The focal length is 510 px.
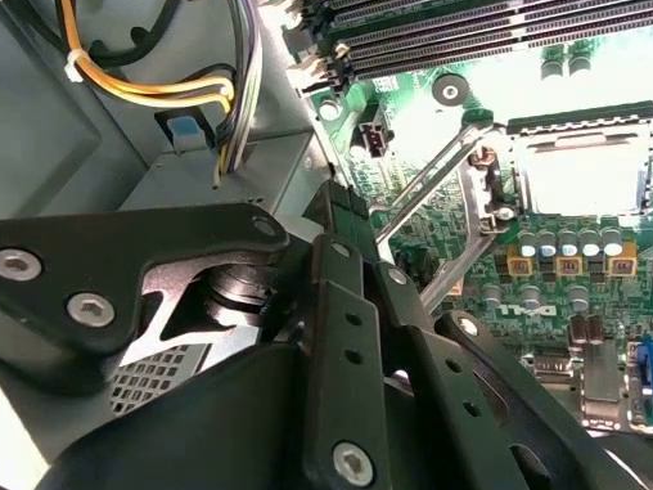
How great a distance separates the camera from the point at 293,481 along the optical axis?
62mm

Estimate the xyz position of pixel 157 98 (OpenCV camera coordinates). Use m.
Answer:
(-0.048, -0.041, 0.142)

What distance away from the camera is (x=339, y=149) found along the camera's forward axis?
0.200 metres

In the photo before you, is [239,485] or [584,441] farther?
[584,441]

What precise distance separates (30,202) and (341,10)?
141 millimetres

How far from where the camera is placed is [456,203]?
20.6 cm

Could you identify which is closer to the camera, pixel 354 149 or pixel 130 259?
pixel 130 259

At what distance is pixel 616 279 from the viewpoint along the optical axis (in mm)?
212

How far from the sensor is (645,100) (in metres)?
0.155

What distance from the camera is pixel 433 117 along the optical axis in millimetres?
179

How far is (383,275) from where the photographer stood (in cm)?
12.7

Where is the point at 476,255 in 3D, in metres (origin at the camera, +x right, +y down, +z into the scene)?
(0.062, 0.004, 0.212)

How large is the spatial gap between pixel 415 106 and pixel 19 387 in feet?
0.488

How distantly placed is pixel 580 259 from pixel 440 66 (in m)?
0.096

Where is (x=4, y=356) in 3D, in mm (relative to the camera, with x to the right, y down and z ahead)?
(-45, 16, 68)

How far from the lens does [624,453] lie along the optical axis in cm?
20.0

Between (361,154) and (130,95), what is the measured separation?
83mm

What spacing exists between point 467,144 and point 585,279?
0.286 ft

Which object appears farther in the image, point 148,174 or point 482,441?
point 148,174

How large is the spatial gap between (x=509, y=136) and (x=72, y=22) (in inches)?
5.56

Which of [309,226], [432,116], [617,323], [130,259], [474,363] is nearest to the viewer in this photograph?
[130,259]

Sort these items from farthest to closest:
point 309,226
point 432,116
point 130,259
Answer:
1. point 432,116
2. point 309,226
3. point 130,259

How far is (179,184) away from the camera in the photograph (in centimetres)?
21.9
